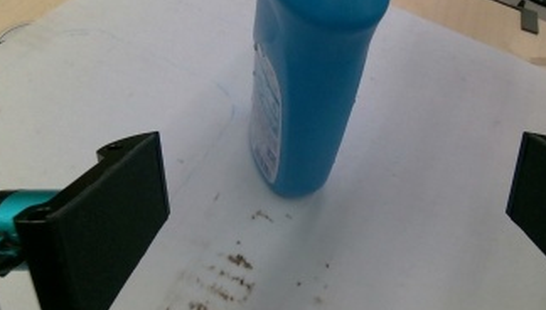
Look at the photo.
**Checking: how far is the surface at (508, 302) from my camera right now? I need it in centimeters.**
23.4 cm

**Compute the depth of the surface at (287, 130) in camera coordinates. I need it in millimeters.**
195 mm

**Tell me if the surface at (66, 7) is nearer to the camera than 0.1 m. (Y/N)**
N

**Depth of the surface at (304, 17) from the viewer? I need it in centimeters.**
13.2 cm

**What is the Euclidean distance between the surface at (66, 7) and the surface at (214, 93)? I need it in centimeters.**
17.1 cm

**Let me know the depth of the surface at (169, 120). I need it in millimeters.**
291 mm

